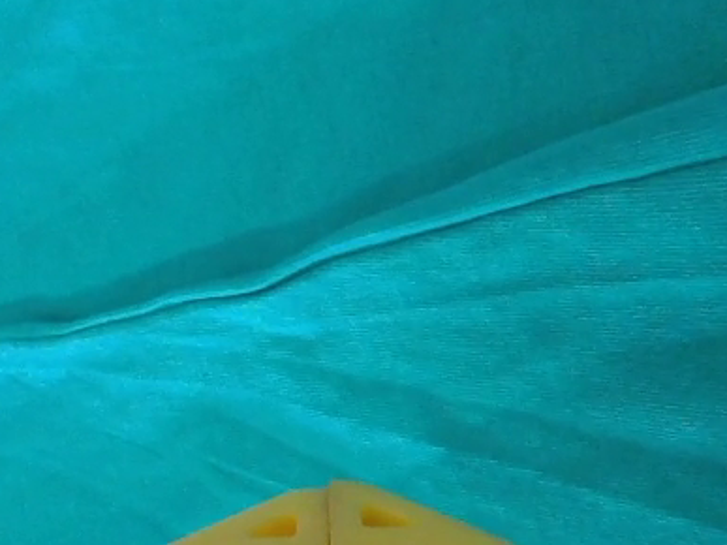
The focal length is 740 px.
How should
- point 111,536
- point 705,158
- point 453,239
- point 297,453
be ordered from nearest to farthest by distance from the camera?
point 705,158 → point 453,239 → point 297,453 → point 111,536

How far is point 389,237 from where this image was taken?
0.13 meters

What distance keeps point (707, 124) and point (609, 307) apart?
0.03 m

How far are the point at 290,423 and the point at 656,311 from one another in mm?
71

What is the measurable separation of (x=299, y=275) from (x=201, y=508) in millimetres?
60

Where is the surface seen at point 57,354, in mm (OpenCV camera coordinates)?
(-74, 20, 175)

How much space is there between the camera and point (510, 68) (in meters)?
0.11

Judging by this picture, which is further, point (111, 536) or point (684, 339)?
point (111, 536)

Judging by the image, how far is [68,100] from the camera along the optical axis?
161mm

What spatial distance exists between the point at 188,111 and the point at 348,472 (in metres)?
0.08

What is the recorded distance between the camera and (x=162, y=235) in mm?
154

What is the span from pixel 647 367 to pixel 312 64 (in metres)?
0.07

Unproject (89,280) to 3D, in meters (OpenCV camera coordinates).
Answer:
(-0.064, 0.002, 0.167)

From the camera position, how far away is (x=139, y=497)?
16.9 centimetres

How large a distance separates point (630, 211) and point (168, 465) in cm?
11.2

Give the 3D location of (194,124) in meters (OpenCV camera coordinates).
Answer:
(-0.034, -0.030, 0.145)

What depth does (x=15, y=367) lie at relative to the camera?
7.31 inches

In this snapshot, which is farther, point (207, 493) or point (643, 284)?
point (207, 493)

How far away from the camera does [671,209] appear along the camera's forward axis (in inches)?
4.11

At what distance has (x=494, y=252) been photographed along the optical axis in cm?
11.8

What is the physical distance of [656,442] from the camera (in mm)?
111

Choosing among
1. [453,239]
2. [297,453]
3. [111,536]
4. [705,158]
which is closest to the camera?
[705,158]

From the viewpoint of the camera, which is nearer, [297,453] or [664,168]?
[664,168]
